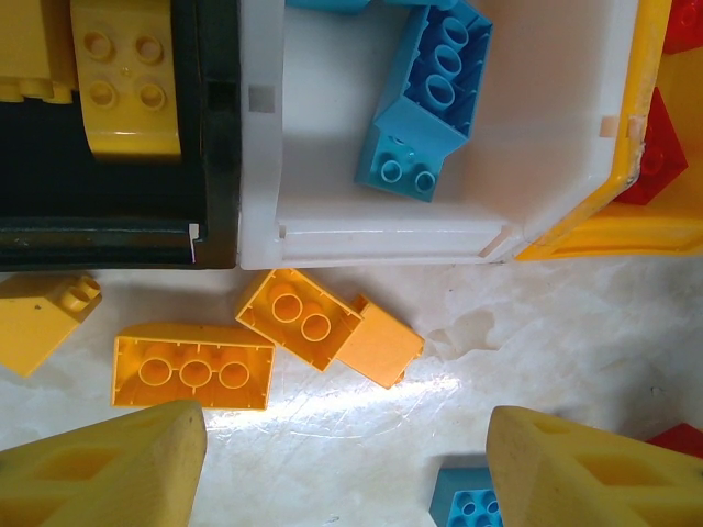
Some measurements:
Suppose a hand presses on the camera-view left side of the red lego @ <662, 161> and shoves it sideways; will the red lego @ <662, 161> go toward the gripper or away from the gripper?
=> away from the gripper
If the blue brick @ <393, 167> were pulled directly toward the red lego @ <662, 161>, would it move to the left or right in the image?
=> right
